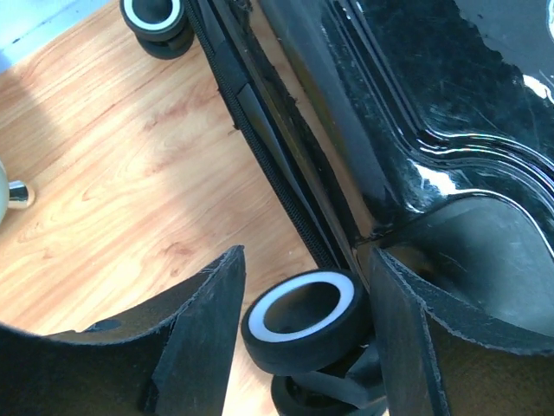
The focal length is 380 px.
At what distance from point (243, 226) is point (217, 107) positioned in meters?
0.117

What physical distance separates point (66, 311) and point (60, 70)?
224 mm

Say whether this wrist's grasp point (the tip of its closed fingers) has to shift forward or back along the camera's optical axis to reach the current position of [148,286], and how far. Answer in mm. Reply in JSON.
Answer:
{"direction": "forward", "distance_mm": 184}

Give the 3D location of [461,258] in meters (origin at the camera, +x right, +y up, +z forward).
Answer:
(0.071, -0.019, 0.137)

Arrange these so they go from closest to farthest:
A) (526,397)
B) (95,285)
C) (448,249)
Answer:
1. (526,397)
2. (448,249)
3. (95,285)

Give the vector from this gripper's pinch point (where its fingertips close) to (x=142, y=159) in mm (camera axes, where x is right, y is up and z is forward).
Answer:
(-134, 63, 205)

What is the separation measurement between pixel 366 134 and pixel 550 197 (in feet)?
0.256

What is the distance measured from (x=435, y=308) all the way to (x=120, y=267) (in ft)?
1.003

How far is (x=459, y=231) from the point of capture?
5.40 inches

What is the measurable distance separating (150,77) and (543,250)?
1.159 feet

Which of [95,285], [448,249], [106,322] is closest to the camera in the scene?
[106,322]

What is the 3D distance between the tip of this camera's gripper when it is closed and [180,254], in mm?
213

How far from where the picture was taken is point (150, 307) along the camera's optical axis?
0.297 ft

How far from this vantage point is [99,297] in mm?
332

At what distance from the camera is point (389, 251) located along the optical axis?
14.4 centimetres

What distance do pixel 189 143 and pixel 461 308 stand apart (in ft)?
1.014

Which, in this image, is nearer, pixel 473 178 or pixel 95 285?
pixel 473 178

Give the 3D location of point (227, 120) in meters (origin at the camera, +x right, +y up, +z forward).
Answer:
(-0.046, 0.082, 0.359)

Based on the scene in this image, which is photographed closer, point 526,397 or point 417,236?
point 526,397

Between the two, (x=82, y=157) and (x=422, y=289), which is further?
(x=82, y=157)

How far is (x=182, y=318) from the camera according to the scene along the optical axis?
8.2 centimetres

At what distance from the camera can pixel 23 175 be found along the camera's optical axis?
1.160 feet

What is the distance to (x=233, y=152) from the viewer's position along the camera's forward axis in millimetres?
353

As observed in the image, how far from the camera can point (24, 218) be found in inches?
13.63

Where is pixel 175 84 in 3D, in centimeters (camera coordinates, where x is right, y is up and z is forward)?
(-9.6, 11.8, 36.8)

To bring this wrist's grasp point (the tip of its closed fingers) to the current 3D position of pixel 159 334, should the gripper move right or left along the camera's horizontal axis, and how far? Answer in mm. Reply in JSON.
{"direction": "left", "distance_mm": 34}

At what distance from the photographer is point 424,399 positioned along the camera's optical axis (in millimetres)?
79
